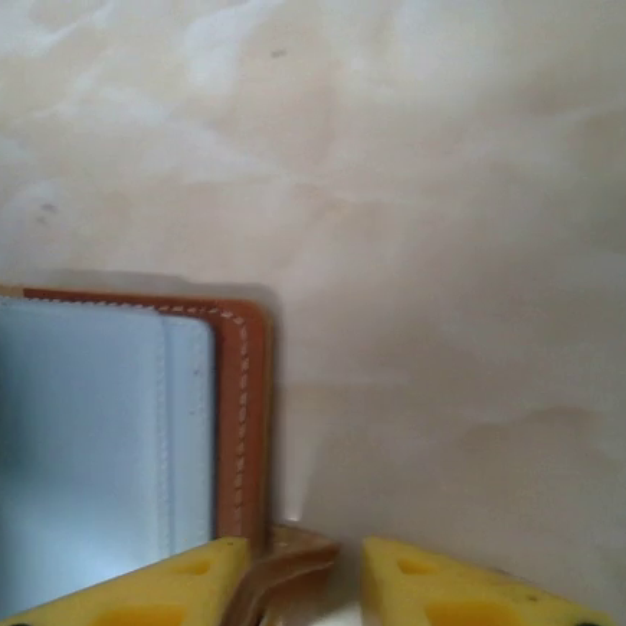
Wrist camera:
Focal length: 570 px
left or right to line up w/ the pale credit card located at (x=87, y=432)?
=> left
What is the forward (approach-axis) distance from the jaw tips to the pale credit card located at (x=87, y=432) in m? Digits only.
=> 0.022
